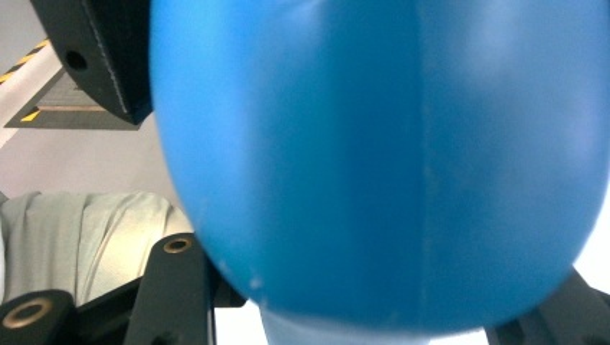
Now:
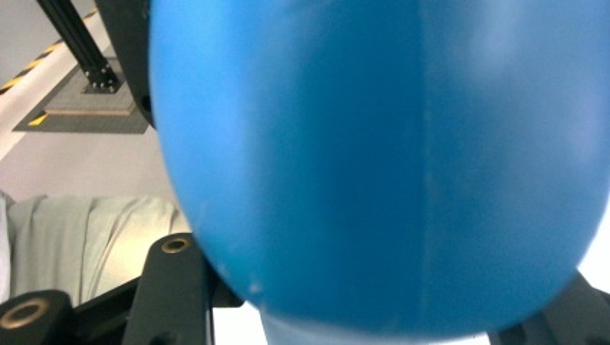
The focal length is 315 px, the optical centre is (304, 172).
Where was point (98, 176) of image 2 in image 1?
[93, 172]
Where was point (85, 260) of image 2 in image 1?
[80, 257]
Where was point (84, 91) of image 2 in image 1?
[77, 87]
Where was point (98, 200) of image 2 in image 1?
[93, 196]
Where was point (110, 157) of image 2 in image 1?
[104, 153]
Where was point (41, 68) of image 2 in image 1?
[32, 63]
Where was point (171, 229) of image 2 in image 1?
[167, 225]
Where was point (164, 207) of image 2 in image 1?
[159, 203]
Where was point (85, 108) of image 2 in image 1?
[79, 104]
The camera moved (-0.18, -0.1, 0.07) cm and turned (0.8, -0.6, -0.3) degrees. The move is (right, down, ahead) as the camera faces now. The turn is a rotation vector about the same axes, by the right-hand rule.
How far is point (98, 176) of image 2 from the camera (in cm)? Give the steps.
Same point in image 1: (93, 172)
Lens distortion: small
With the camera's turn undone = (93, 172) rotated by (-0.8, 0.6, 0.3) degrees = (98, 175)
Parallax in y = 175 - 176 = -1 px, too small to triangulate
Estimated depth ≈ 122.2 cm
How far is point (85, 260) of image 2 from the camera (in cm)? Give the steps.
Same point in image 1: (80, 257)
Lens distortion: small
With the camera's turn undone = (80, 257) rotated by (-0.8, 0.6, 0.3) degrees = (84, 260)
Parallax in x = 84 - 85 = -1 px, too small to triangulate
Estimated depth ≈ 37.0 cm
